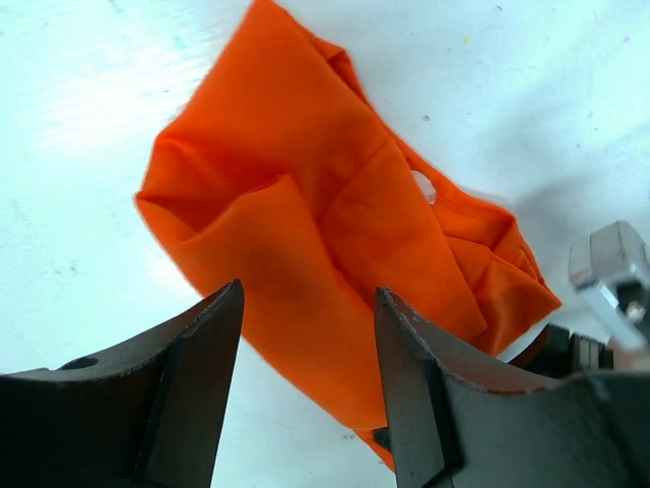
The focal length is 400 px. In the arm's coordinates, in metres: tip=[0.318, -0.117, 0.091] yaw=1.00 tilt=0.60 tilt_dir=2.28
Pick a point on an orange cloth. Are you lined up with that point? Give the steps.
Orange cloth: at (280, 188)
Where the gripper would land, going straight down: (291, 247)
Offset right in the image: about -0.004 m
Offset up in the image: about 0.029 m
Image right, in the arm's axes = (cos(yaw), sin(yaw)) = (cos(1.00), sin(1.00)) = (0.540, 0.841)
Image up, in the arm's axes = (-sin(yaw), cos(yaw)) = (-0.841, 0.540)
Move = offset right * image right + offset up * image up = -0.004 * (0.540, 0.841) + 0.029 * (-0.841, 0.540) = (-0.027, 0.012) m
Goal = tip + move = (0.318, -0.117) + (-0.027, 0.012) = (0.291, -0.105) m
Distance to move = sqrt((-0.027)^2 + 0.012^2) = 0.030 m
Lined up (within 0.02 m)? 0.030 >= 0.02, so no
